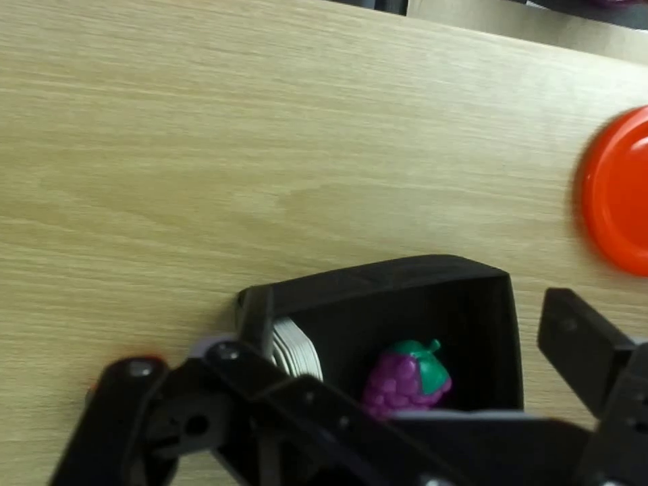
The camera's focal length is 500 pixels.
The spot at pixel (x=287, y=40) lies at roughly 12in from the camera.
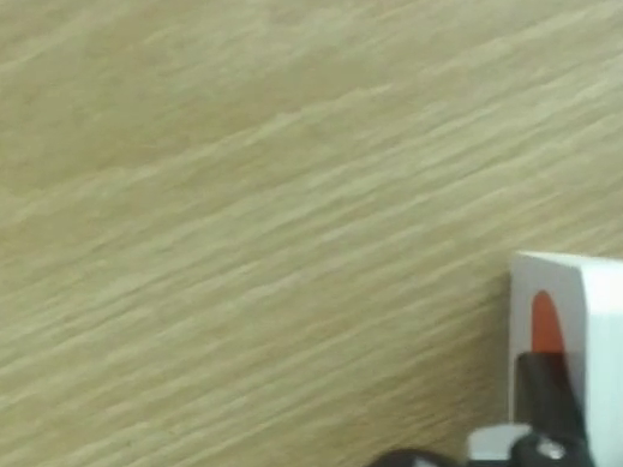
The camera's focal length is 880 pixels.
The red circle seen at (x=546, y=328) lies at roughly 7in from the camera.
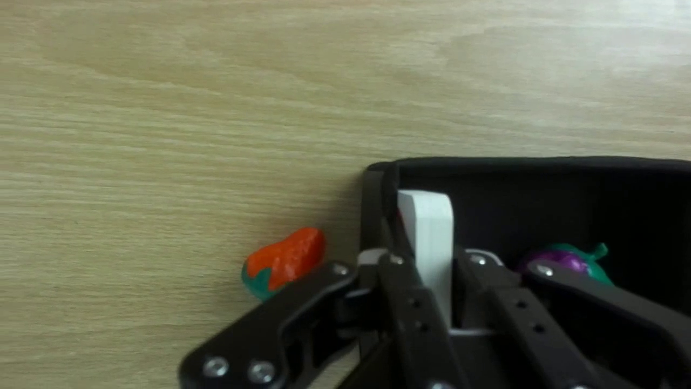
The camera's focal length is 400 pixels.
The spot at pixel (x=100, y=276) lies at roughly 9in from the camera.
